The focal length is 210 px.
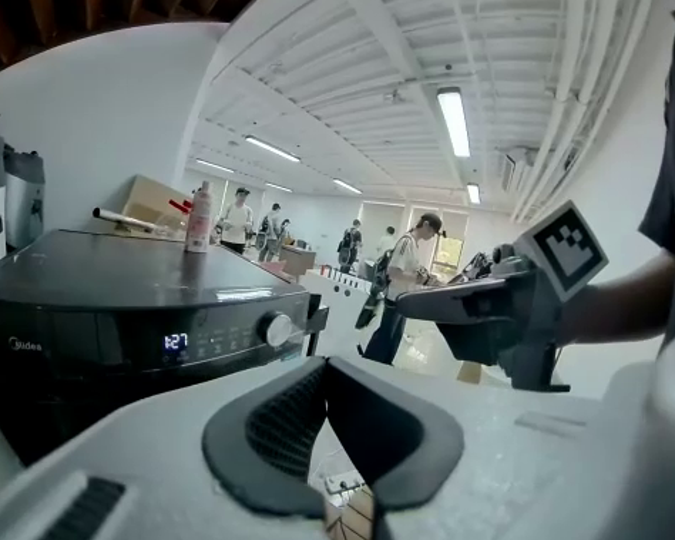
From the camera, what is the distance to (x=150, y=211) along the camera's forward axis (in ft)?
3.54

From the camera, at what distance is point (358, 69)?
1.61 metres

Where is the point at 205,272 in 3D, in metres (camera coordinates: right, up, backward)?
(-0.282, -0.009, -0.418)

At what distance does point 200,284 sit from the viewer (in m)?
0.35

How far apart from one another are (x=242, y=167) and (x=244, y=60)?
3282mm

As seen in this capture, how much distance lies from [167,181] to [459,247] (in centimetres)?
498.7

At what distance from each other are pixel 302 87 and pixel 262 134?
1.87 metres

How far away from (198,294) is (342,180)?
473.0 centimetres

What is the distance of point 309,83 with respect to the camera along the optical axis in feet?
6.37

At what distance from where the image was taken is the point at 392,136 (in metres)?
2.89

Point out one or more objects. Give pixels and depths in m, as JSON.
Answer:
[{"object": "lit numbers", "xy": [175, 344], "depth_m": 0.253}]

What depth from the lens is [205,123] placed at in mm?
3080

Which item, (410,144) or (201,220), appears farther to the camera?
(410,144)

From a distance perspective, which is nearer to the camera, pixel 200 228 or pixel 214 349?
pixel 214 349

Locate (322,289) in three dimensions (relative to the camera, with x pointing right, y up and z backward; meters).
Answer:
(-0.240, -0.325, -3.479)

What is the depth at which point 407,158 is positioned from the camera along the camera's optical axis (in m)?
3.55

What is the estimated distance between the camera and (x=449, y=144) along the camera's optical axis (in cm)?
242.5

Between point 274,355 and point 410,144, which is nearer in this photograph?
point 274,355
